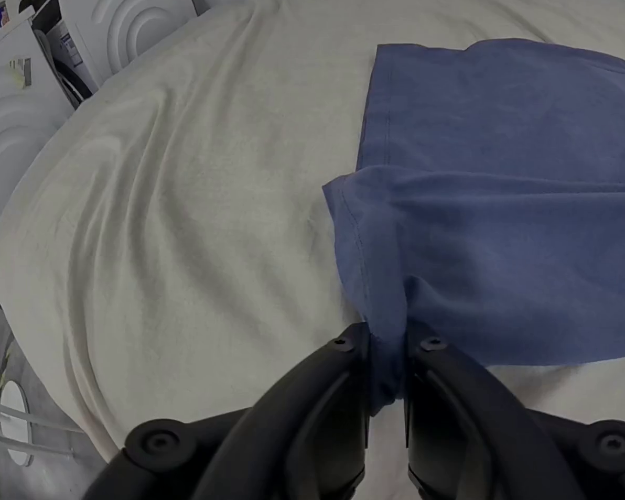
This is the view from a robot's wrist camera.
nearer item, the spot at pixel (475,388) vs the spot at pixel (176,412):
The spot at pixel (475,388)
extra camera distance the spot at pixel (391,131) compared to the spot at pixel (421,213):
4.7 centimeters
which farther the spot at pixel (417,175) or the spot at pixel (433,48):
The spot at pixel (433,48)
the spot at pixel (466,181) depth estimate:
16.9 centimeters
